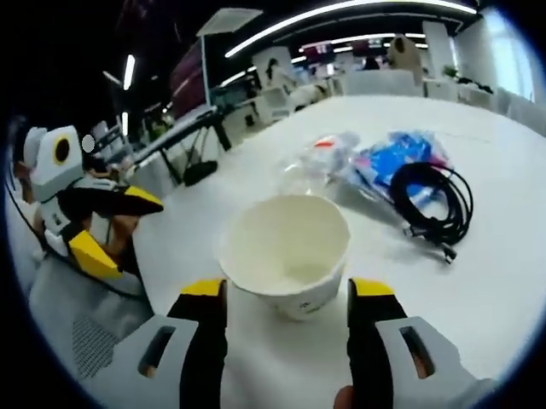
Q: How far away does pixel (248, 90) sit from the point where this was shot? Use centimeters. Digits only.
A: 419.3
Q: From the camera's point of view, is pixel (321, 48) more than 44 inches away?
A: Yes
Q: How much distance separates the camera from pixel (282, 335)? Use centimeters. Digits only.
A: 11.2
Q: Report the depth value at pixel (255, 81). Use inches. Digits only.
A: 159.6
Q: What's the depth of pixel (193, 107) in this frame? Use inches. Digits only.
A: 18.3
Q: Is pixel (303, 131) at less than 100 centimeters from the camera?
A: Yes
